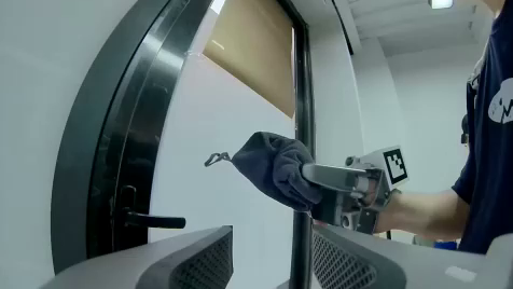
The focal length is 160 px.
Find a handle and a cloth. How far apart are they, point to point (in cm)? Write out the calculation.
Handle: at (151, 221), depth ≈ 24.7 cm
Cloth: at (278, 167), depth ≈ 23.5 cm
Offset across the image ≈ 25.2 cm
Depth offset = 24.7 - 23.5 = 1.2 cm
Distance = √(offset across the image² + depth offset²) = √(25.2² + 1.2²) = 25.2 cm
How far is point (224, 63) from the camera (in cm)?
50.5
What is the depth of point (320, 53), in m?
1.07
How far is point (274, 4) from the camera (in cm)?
83.7
